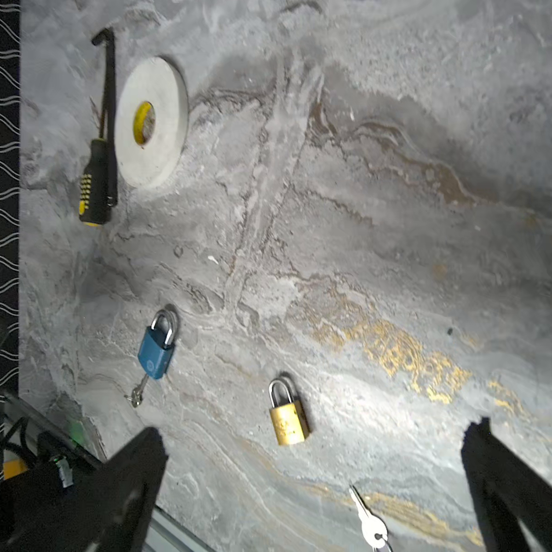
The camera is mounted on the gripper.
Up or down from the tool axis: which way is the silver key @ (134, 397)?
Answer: down
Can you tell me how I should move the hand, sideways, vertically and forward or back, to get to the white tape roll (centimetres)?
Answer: left 15.5 cm / up 8.6 cm / forward 28.0 cm
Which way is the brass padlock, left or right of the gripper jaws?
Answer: left
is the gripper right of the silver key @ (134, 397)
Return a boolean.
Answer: true
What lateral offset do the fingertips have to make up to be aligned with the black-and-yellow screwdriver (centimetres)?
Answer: left 24.2 cm
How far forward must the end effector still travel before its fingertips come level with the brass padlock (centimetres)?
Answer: ~8.7 cm
